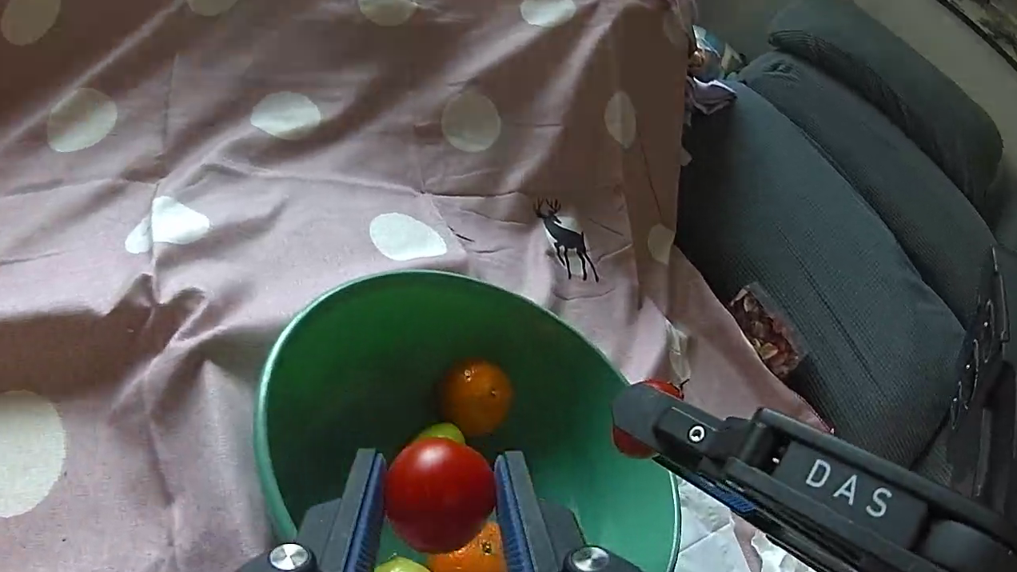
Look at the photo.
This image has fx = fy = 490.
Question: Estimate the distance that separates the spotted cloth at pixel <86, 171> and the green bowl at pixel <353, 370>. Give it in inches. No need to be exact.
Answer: About 11 in

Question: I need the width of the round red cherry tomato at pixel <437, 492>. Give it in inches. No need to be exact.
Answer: About 1 in

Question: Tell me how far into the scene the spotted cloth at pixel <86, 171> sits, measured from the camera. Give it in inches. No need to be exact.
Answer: About 12 in

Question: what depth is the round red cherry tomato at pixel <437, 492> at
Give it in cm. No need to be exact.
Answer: About 11 cm

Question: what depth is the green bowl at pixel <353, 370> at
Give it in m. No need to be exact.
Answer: About 0.26 m

